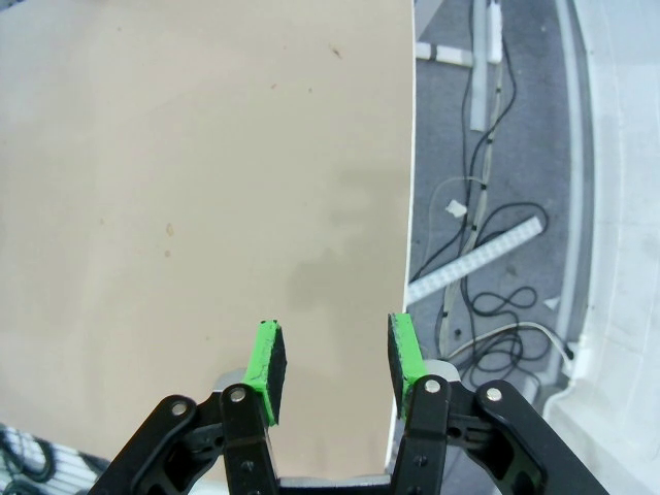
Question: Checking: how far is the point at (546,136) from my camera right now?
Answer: ~1.22 meters

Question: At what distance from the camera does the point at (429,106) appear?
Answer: ~1.21 meters

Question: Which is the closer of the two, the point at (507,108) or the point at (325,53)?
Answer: The point at (325,53)

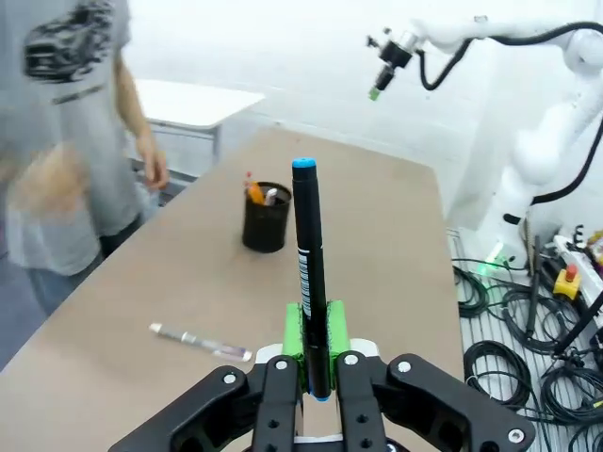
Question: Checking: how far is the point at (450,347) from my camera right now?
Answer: ~0.47 meters

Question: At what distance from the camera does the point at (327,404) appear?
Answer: ~0.38 meters

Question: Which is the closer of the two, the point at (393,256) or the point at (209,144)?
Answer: The point at (393,256)

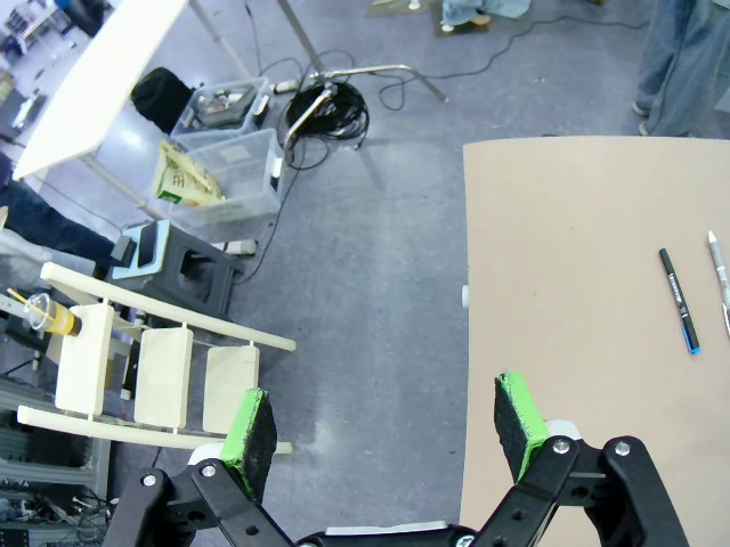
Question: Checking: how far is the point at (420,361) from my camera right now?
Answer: ~1.35 meters

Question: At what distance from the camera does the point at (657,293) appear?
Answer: ~0.40 meters

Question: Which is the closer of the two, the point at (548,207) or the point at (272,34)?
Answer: The point at (548,207)

